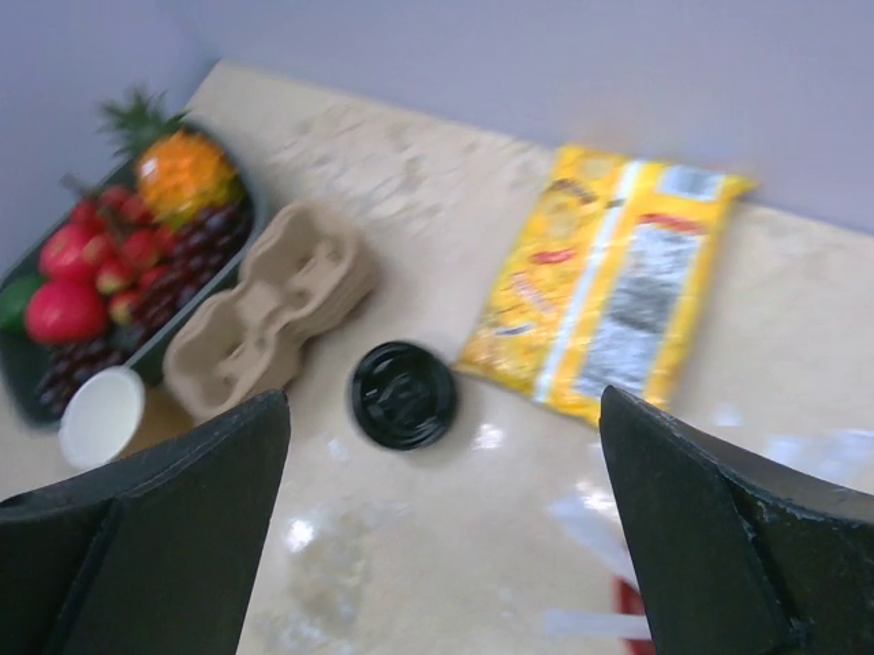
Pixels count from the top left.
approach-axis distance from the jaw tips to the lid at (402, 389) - 18 centimeters.
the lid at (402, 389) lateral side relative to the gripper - Left.
